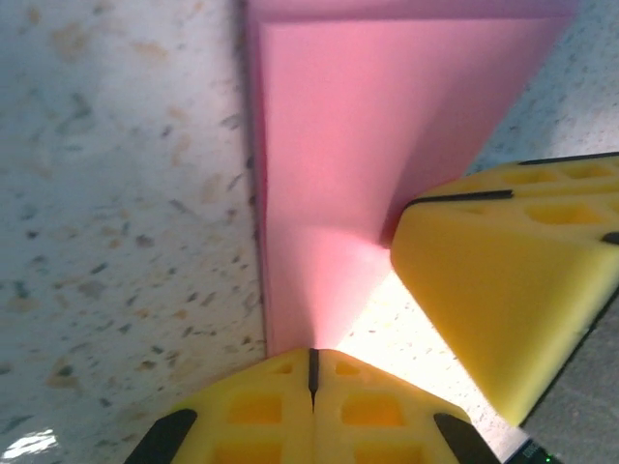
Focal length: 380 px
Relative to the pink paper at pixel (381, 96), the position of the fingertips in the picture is lower.
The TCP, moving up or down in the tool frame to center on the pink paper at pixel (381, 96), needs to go 2.5 inches up.
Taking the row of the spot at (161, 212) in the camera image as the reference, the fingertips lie below it.
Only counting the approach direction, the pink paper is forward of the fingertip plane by 0.5 inches.
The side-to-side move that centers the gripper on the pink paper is 0.5 inches to the right.
